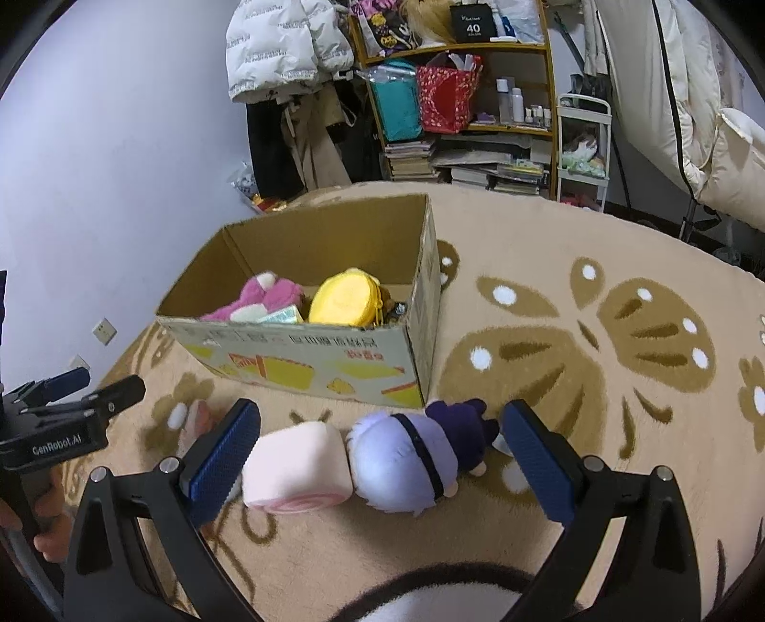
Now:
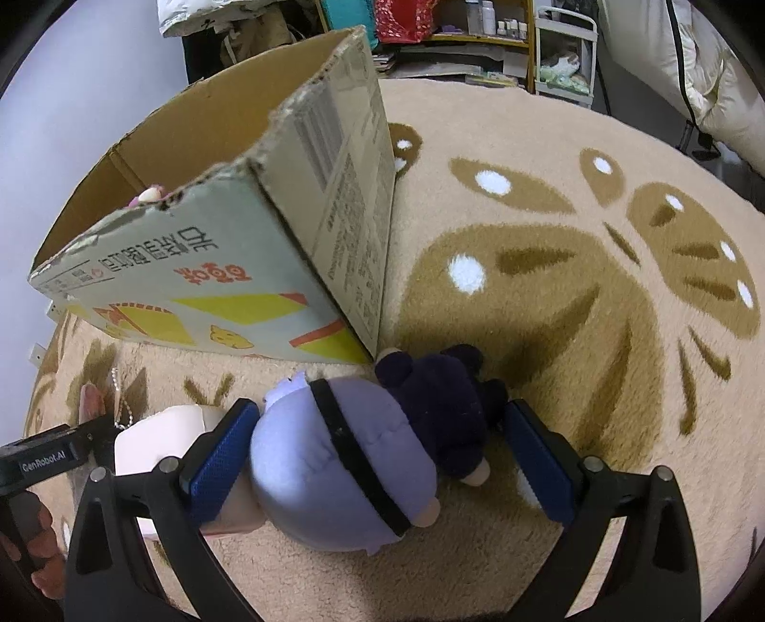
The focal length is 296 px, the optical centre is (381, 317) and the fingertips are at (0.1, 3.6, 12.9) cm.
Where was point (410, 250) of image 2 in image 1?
[448, 343]
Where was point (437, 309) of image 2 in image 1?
[461, 378]
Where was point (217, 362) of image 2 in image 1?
[317, 402]
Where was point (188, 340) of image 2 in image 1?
[304, 386]
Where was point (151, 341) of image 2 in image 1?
[262, 383]
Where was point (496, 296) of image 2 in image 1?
[497, 372]
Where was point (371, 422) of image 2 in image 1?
[430, 435]
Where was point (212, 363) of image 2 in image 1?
[312, 402]
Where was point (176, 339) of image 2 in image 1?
[292, 384]
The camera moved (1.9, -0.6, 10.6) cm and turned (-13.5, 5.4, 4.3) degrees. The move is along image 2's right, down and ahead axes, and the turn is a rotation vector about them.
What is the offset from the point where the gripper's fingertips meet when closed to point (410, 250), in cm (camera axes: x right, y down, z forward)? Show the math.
In image 1: (448, 343)
Lens distortion: too large to triangulate
Estimated depth ≈ 16.0 cm
Right of the camera = (x − centre x) × depth / focal length = (410 − 381) × 16.0 / 296 = 1.6 cm
Down from the camera = (y − centre y) × depth / focal length = (250 − 317) × 16.0 / 296 = -3.6 cm
From the fingertips = (right, down, depth) − fingertips = (1.6, -3.6, 16.0) − (0.1, 3.6, 12.9) = (1.5, -7.2, 3.1) cm
Would the fingertips close on that exact spot? no
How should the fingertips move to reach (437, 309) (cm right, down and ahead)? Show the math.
In image 1: (461, 378)
Lens distortion: small
With the camera's turn undone = (461, 378) rotated by (13.5, -5.4, -4.3) degrees = (432, 302)
Shift in y = 302 − 309 = -7 px, too small to triangulate
Estimated depth ≈ 14.1 cm
Right of the camera = (x − centre x) × depth / focal length = (437 − 381) × 14.1 / 296 = 2.7 cm
Down from the camera = (y − centre y) × depth / focal length = (309 − 317) × 14.1 / 296 = -0.4 cm
From the fingertips = (right, down, depth) − fingertips = (2.7, -0.4, 14.1) − (0.1, 3.6, 12.9) = (2.6, -4.0, 1.2) cm
Would the fingertips close on that exact spot? no
